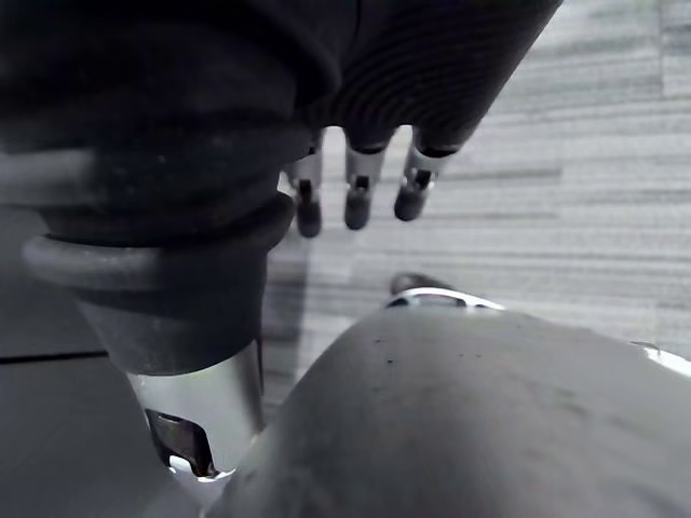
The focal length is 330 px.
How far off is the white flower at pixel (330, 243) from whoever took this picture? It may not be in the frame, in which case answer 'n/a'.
n/a
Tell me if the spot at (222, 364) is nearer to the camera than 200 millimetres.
yes
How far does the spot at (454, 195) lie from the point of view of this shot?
566 millimetres
